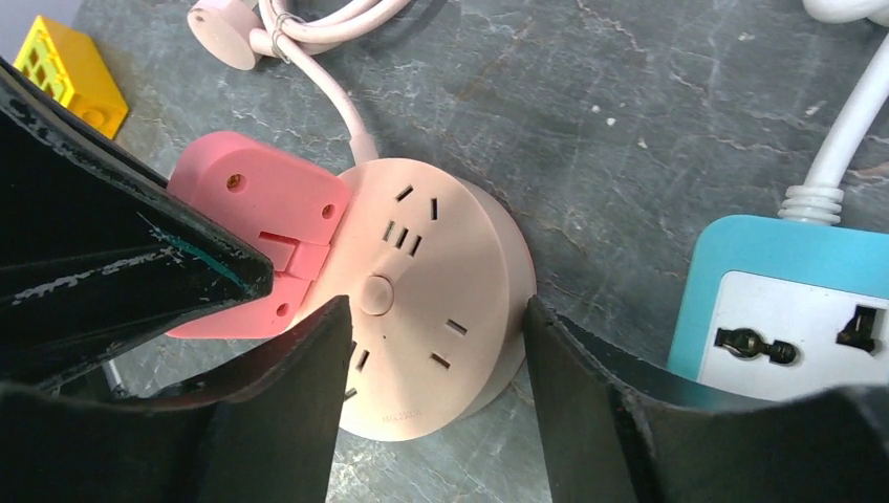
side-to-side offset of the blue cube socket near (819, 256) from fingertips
Right: 0.088 m.
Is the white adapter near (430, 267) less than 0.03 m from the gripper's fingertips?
Yes.
